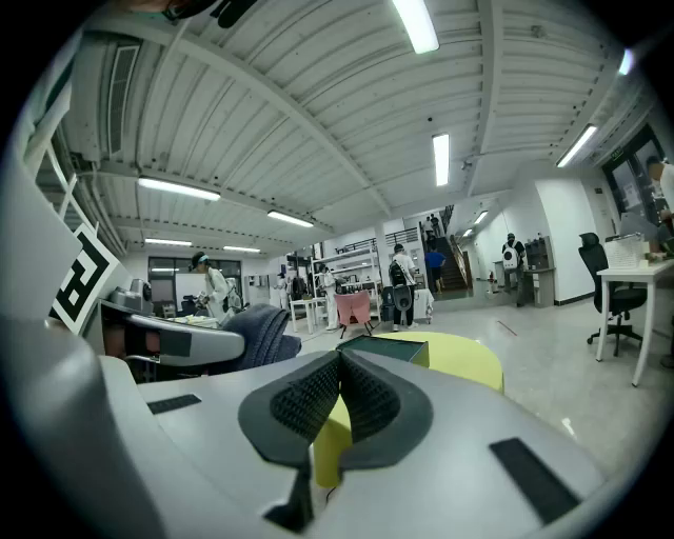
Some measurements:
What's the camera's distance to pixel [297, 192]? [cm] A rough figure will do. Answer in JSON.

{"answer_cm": 296}

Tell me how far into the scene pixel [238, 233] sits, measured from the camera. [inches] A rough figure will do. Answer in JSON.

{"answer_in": 168}

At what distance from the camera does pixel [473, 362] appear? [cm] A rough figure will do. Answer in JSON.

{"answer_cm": 35}

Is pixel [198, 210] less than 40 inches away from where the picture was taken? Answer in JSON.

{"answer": false}

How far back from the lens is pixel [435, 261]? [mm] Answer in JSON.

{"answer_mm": 4761}

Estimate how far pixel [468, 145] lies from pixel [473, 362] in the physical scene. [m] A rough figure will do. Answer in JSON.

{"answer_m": 3.24}

